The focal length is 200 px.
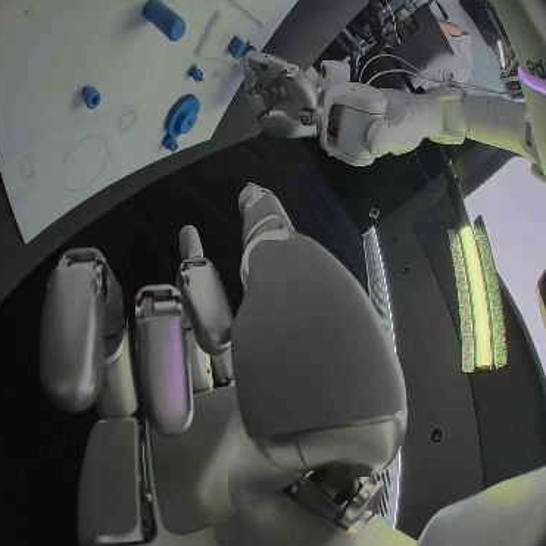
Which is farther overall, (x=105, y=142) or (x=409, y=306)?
(x=409, y=306)

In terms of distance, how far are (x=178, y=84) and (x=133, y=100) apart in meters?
0.072

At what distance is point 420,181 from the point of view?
2.291m

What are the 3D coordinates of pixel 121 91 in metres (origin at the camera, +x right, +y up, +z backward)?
(-0.135, 0.136, -0.119)

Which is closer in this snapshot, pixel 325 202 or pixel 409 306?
pixel 409 306

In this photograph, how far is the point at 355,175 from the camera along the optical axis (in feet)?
7.929

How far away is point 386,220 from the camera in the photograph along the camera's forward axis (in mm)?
2534

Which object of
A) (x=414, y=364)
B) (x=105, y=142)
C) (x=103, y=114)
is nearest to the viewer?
(x=103, y=114)

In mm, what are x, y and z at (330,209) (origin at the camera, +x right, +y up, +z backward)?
(653, 564, -2164)

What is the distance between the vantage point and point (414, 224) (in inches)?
80.32

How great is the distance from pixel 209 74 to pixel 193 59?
52mm

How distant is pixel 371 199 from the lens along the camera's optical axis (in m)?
2.496

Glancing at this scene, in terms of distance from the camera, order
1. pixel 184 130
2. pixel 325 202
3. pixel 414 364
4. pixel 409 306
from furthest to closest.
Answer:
pixel 325 202, pixel 409 306, pixel 414 364, pixel 184 130

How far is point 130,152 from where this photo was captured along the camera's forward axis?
0.199 metres

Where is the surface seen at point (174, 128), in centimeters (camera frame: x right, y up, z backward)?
(-13.9, 16.9, -23.6)

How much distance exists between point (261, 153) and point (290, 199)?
0.374m

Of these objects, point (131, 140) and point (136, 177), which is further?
point (136, 177)

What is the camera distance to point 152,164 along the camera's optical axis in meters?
0.279

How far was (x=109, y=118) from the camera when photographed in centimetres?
13.3

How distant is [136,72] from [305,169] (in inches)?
82.52

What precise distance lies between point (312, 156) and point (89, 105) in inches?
102.95

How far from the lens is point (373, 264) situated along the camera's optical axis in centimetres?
226.8

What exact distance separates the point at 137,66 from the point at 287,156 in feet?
6.082
